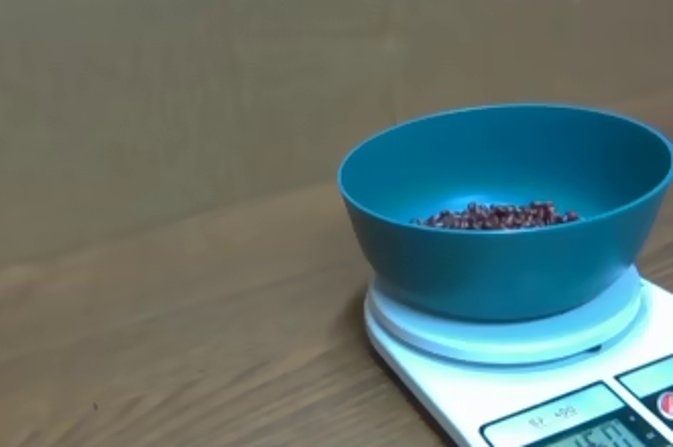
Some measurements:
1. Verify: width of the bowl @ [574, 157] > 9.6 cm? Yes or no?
Yes.
